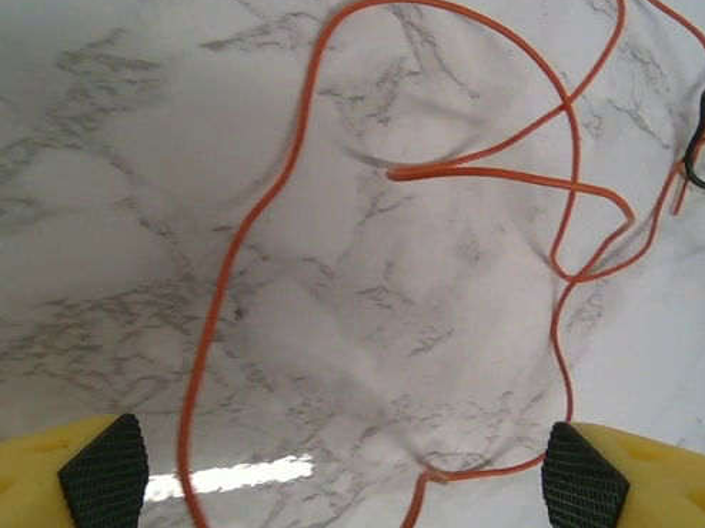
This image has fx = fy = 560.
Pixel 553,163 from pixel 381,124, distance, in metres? roughly 0.070 metres
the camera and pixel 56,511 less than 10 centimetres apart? Yes.
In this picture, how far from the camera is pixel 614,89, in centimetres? Its depth is about 19.8 centimetres.
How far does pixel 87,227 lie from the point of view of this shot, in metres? Roughly 0.100 metres.
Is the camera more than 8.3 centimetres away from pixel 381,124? Yes.
